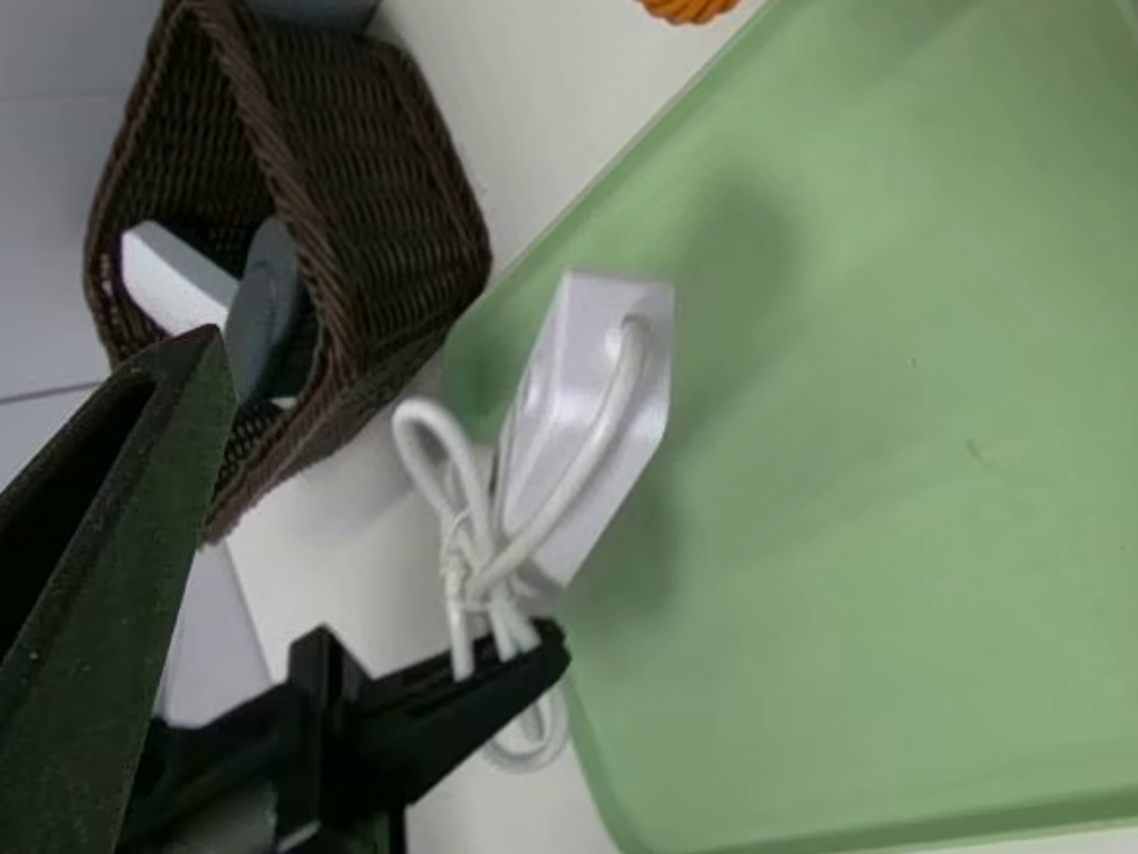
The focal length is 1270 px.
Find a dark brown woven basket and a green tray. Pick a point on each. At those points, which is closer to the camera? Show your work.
Dark brown woven basket: at (283, 121), depth ≈ 51.5 cm
Green tray: at (914, 622), depth ≈ 41.3 cm
Comparison: 41.3 < 51.5
Closer: green tray
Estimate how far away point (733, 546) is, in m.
0.479
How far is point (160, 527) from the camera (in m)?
0.108
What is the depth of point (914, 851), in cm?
43.2
